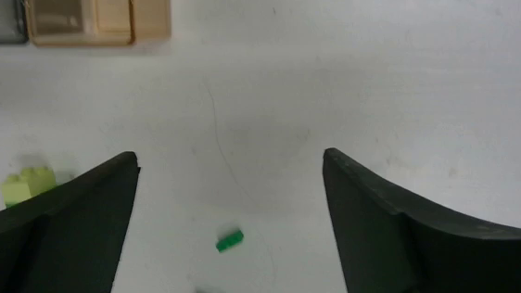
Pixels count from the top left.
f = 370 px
Question: If someone named the wrong side of the yellow-green lego at pixel column 25, row 185 for the tiny dark green lego at pixel column 234, row 239 from the camera's view, which side would a correction say: left or right?
Answer: right

Question: Sweeping sideways from the photo's centre, which direction gets you to the edge without ever passing the tan container at pixel column 75, row 7, left or right?
Answer: right

Question: If the arm adds an item to the left end of the row formed by the yellow-green lego at pixel column 25, row 185 and the tiny dark green lego at pixel column 234, row 239, which one does it go next to, the yellow-green lego at pixel column 25, row 185 or the tiny dark green lego at pixel column 234, row 239?
Answer: the yellow-green lego

